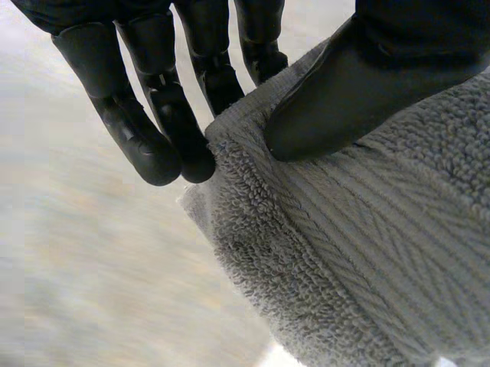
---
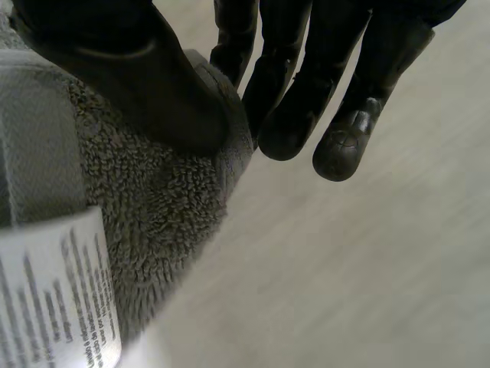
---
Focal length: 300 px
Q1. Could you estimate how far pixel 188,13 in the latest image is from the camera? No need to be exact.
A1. 719 millimeters.

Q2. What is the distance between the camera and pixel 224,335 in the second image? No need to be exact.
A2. 540 millimeters.

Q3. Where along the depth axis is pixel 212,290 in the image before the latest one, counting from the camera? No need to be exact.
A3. 531 millimeters.

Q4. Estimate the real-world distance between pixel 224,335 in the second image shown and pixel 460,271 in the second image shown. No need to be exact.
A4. 413 millimeters.

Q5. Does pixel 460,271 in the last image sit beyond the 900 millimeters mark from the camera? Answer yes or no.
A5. No.

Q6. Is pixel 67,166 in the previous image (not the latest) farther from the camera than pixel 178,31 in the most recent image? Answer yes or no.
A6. No.

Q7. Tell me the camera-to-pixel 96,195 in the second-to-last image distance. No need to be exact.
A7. 512 millimeters.

